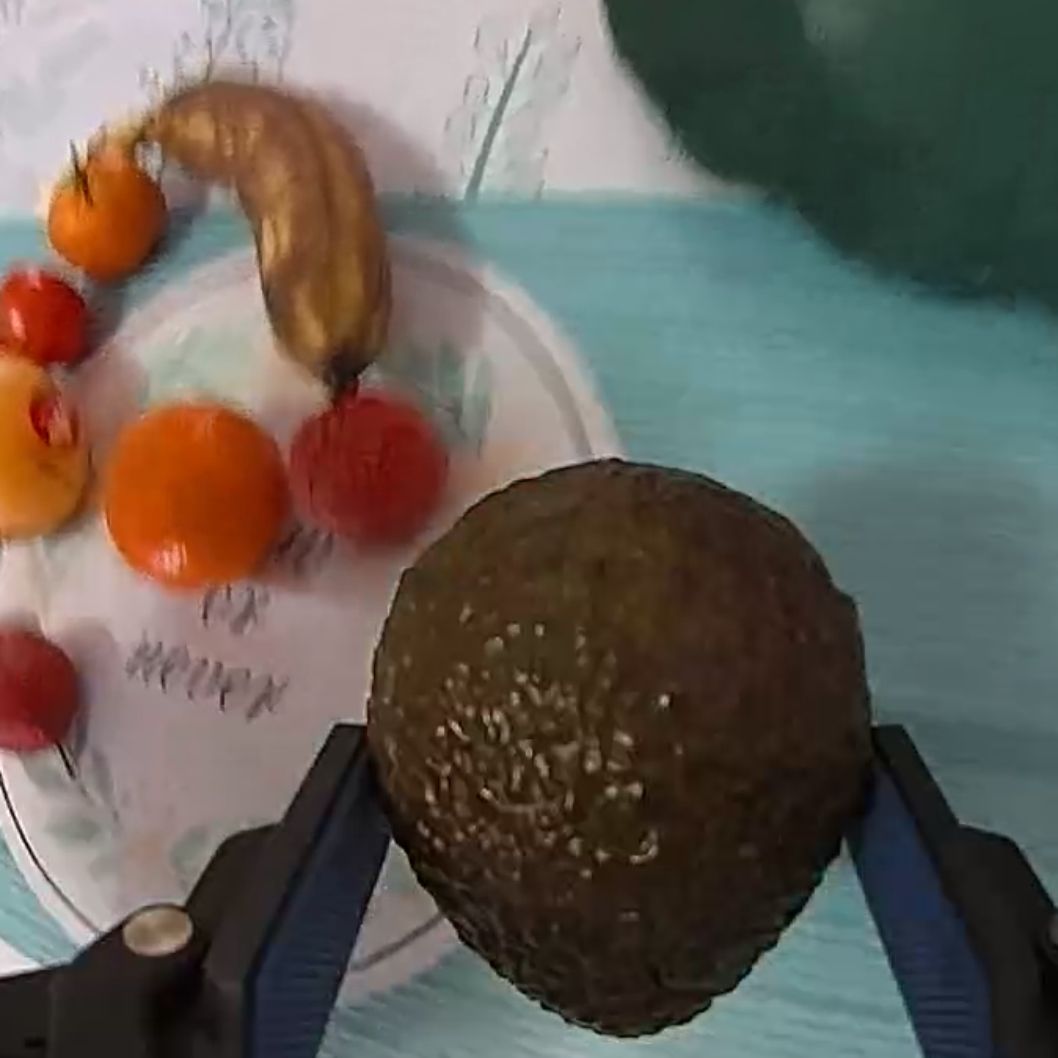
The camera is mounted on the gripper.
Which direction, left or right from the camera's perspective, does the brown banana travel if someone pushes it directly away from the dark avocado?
left
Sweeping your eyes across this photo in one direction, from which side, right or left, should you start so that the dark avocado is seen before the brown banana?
right
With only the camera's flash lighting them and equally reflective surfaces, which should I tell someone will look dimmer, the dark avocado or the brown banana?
the brown banana
